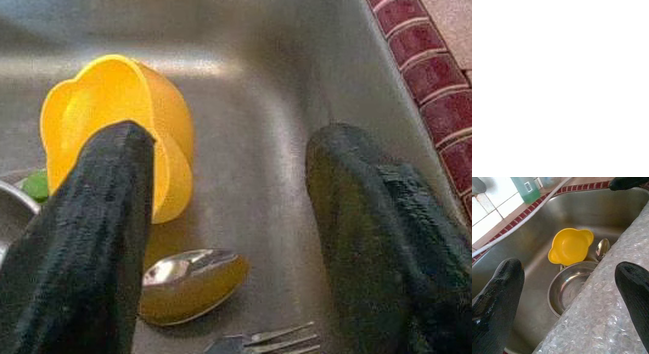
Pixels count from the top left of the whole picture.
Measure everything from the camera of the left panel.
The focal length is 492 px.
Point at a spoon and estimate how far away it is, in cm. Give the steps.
Pixel: (191, 275)
Edge pixels: (182, 253), (201, 315)
Size in the image = √((201 − 182)² + (315 − 253)²) = 65 px
Physical size ≈ 3.3 cm
Depth = focal length × physical size / size in the image = 492 × 3.3 / 65 = 25.0 cm
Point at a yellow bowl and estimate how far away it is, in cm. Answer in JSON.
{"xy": [104, 92], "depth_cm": 32.2}
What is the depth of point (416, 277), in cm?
5.9
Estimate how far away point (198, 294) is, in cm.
25.9
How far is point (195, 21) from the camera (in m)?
0.369
